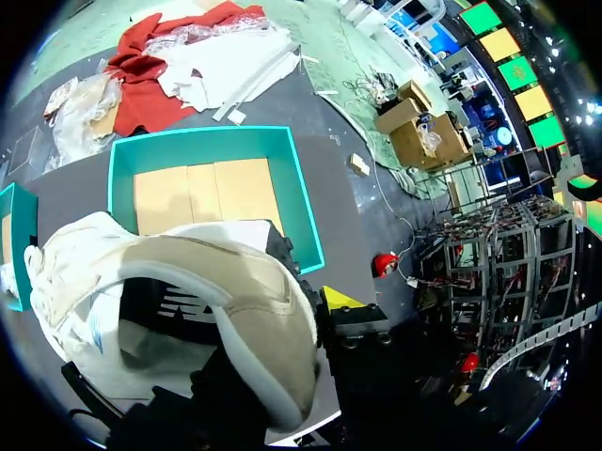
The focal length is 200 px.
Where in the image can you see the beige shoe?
(189, 283)

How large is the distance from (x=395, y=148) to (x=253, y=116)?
5.838 feet

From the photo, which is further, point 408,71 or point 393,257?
point 408,71

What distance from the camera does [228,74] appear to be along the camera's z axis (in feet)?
4.169

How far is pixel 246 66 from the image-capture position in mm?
1375

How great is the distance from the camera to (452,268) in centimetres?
154.3

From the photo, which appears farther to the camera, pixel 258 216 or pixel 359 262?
pixel 359 262

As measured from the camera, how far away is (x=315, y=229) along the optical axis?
37.8cm

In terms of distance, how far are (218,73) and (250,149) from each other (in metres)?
1.415

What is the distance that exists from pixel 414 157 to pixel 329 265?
2.160m

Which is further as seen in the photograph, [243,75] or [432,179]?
[432,179]

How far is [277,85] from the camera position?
1.573 metres

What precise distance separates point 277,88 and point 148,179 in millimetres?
1653

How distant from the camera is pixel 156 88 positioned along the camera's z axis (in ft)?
3.205

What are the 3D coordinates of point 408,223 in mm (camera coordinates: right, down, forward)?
(1231, 72, 2095)

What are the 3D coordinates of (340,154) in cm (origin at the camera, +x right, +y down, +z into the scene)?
(13.1, -21.6, 65.9)

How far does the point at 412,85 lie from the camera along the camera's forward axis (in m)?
2.596

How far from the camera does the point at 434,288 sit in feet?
5.645
